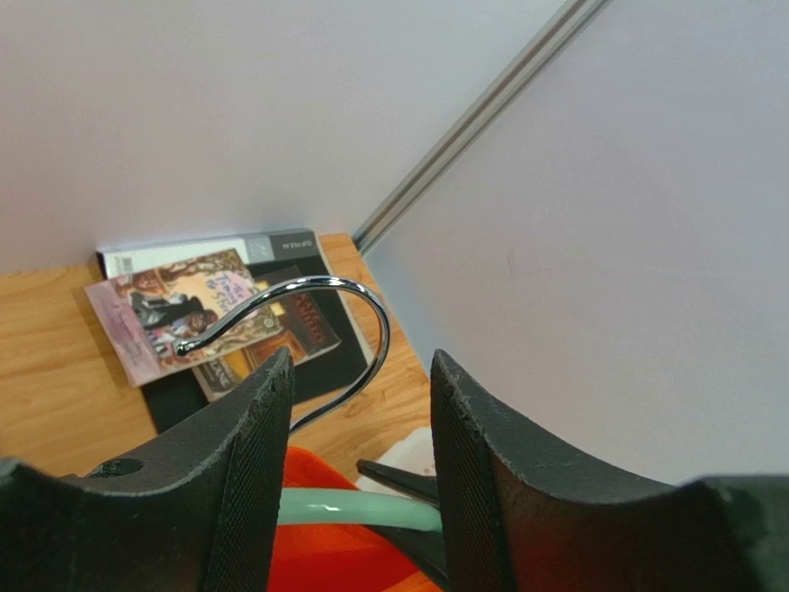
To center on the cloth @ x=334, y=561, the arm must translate left.
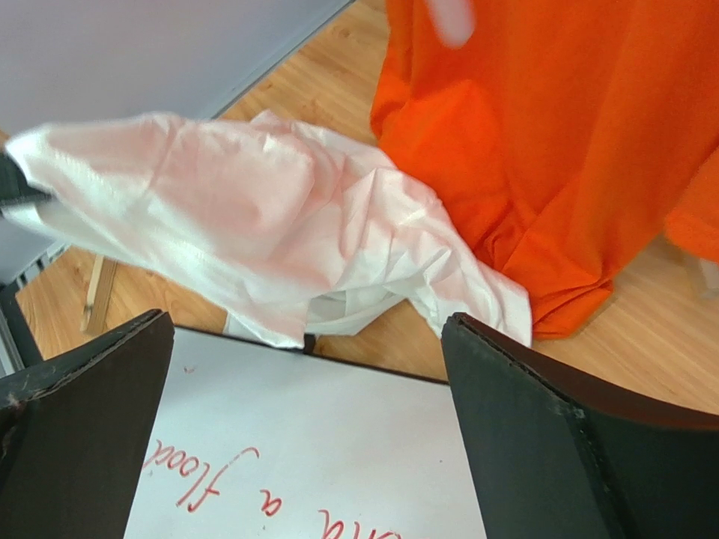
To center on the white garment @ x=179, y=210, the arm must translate left.
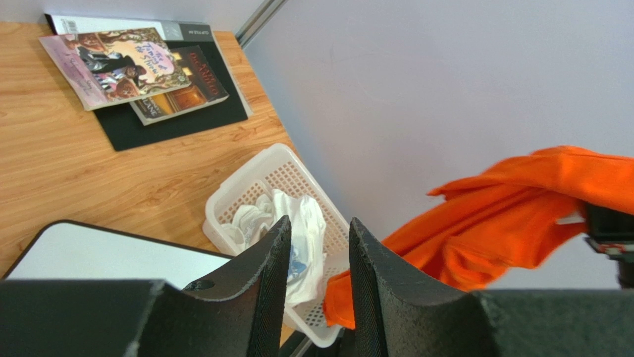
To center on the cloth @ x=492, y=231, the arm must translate right.
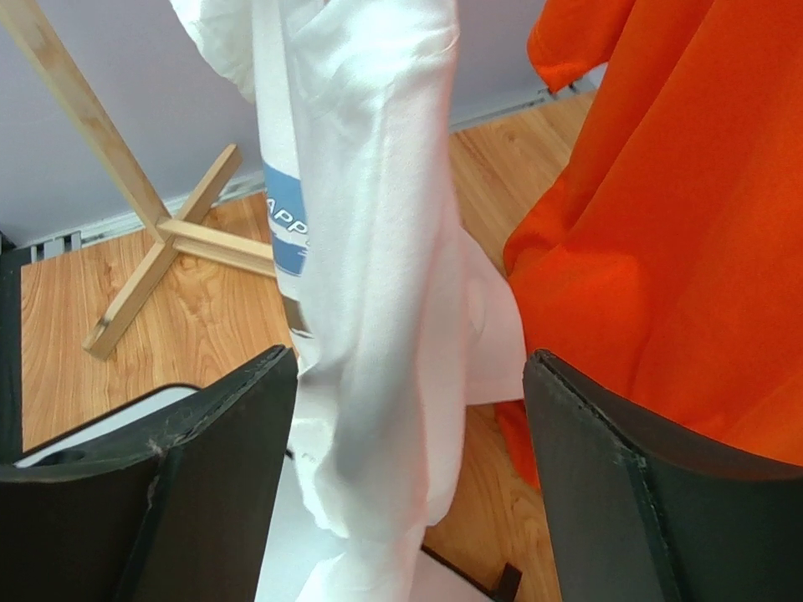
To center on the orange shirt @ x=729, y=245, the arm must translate right.
